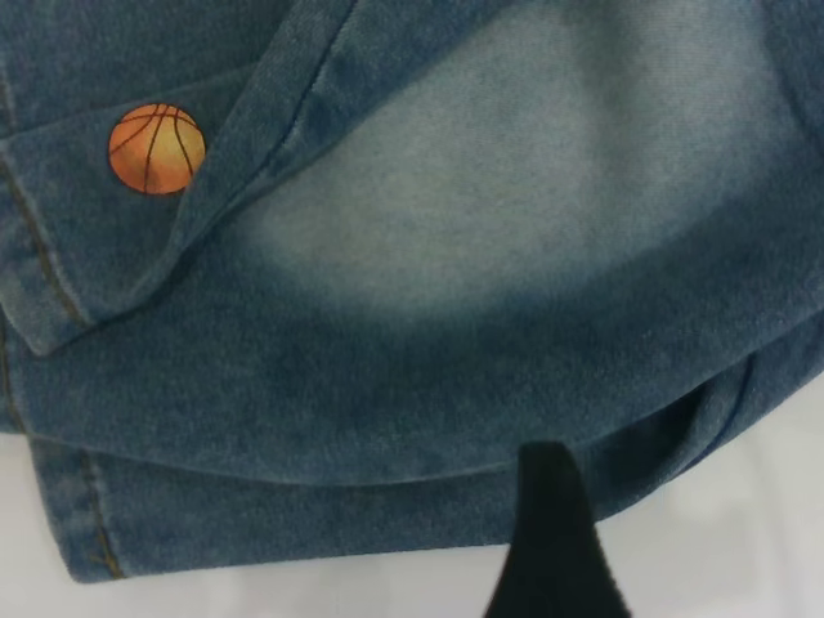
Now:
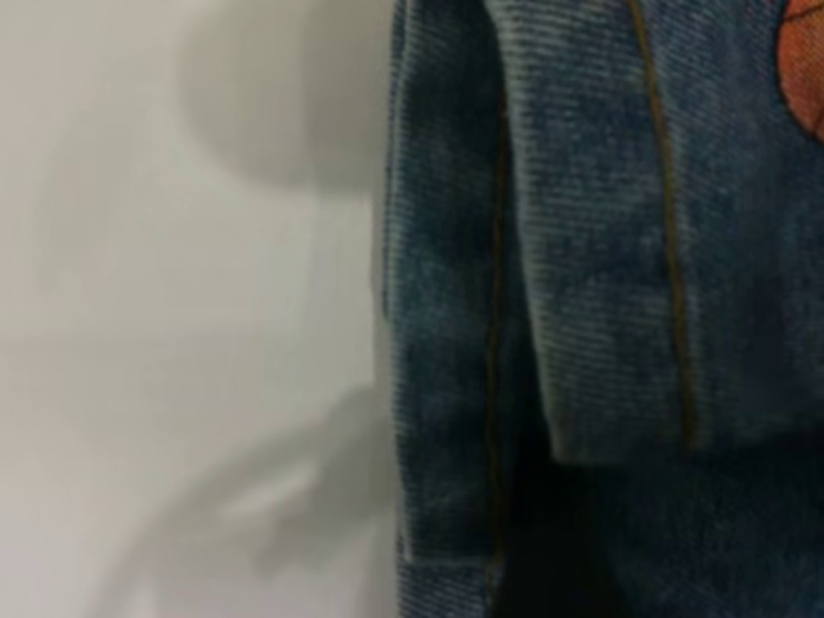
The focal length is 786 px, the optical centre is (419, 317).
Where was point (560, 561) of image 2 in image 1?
on the gripper
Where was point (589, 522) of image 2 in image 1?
on the gripper
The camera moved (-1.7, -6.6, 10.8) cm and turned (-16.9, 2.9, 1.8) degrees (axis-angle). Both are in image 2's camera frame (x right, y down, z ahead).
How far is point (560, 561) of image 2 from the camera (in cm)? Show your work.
In image 1: it moves with the camera, so can't triangulate
Depth by eye ≈ 9.1 cm
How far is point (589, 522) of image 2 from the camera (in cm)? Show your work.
In image 1: it moves with the camera, so can't triangulate
Depth by eye ≈ 10.5 cm
